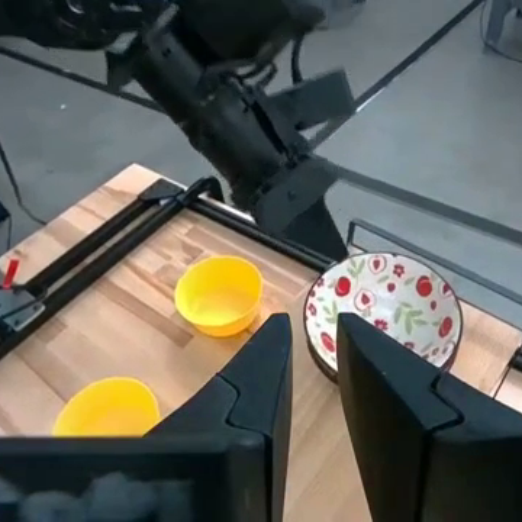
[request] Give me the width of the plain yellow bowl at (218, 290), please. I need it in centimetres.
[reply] 11.6
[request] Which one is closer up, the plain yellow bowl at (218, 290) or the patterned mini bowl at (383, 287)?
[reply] patterned mini bowl
